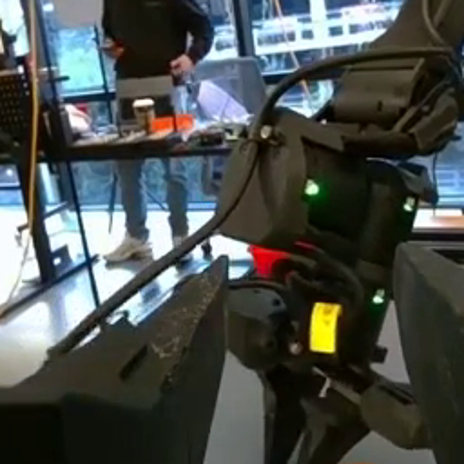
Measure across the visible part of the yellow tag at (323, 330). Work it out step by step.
Physical span: about 2.6 cm
Edge pixels: (321, 351), (326, 302)
Apparent span = sqrt((326 - 321)^2 + (351 - 302)^2) = 49 px
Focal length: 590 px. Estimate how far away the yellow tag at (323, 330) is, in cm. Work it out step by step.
Depth = focal length * physical span / apparent span = 590 * 2.6 / 49 = 31.3 cm
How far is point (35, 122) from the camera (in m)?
2.257
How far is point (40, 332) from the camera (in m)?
2.493
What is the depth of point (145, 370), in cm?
6.3
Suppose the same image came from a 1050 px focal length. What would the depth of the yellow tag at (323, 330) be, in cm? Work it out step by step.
Depth = focal length * physical span / apparent span = 1050 * 2.6 / 49 = 55.7 cm
